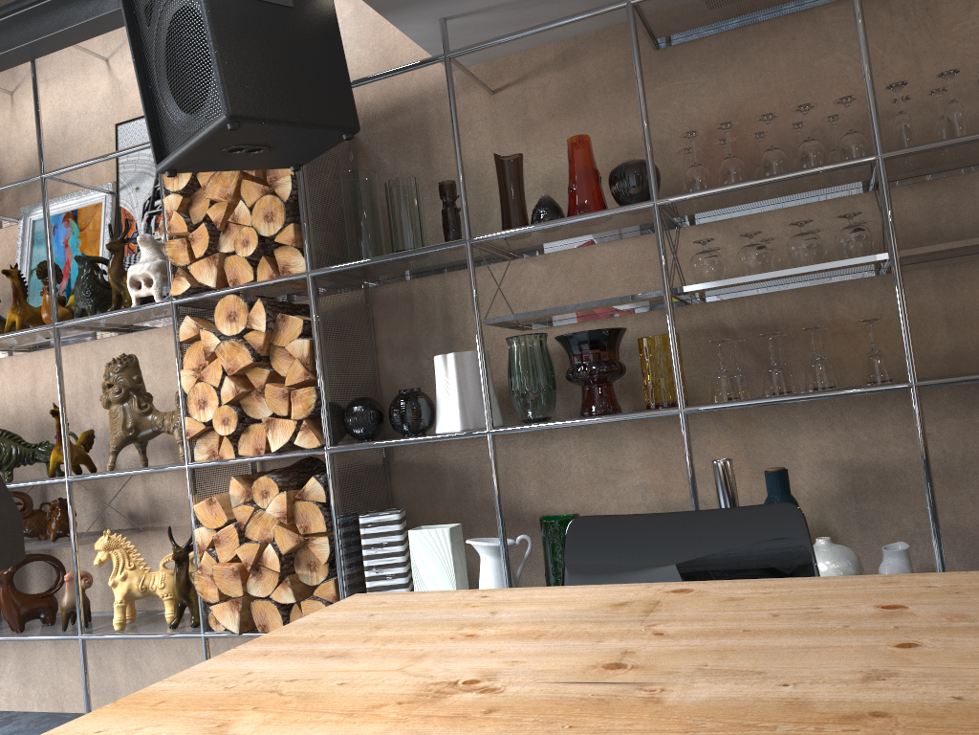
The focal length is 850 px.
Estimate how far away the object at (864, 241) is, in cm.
235.5
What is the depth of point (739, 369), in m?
2.431
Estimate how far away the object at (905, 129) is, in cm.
229.5
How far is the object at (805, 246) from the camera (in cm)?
225.0
